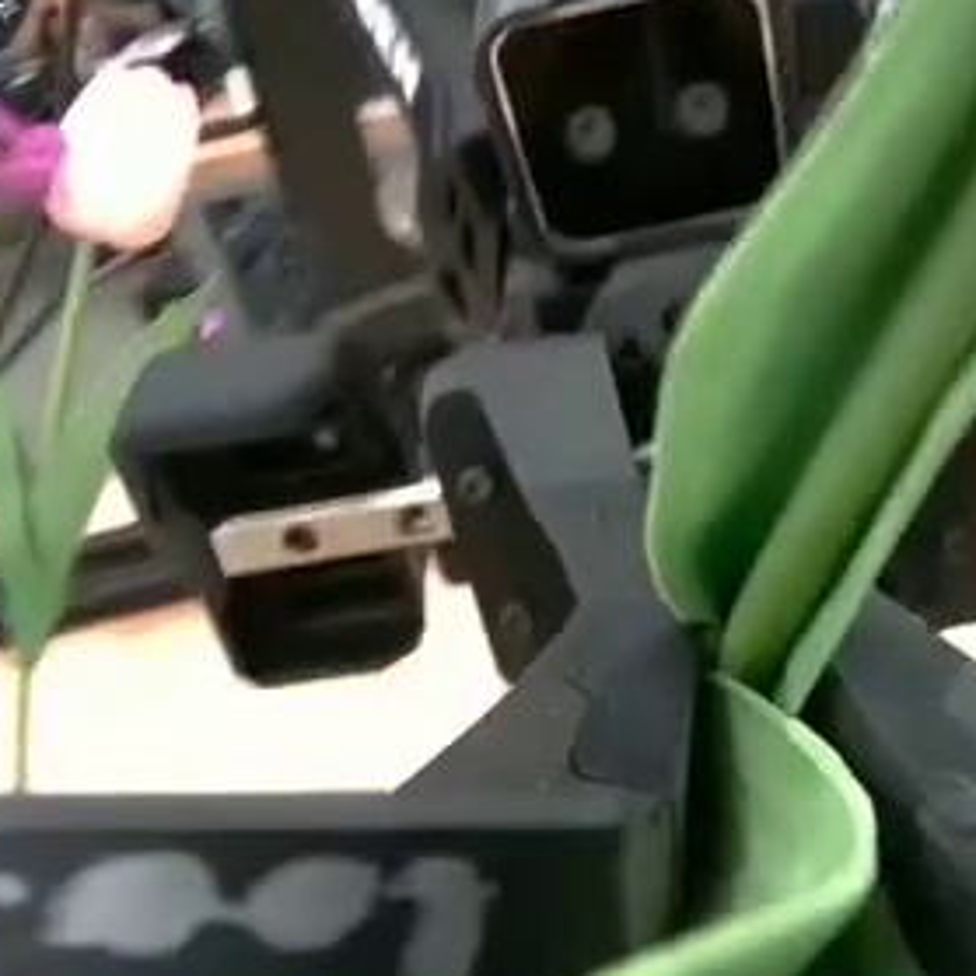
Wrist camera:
1. Please estimate the real-world length of the pink tulip located at 134,117, taking its longest visible dimension. Use cm. Digits only.
4.8
2. What's the camera's distance to the leaf located at 33,589? Use cm. Digits only.
29.8
3. Guess how far the pink tulip located at 134,117 is from the lens. Use cm. Digits only.
29.3
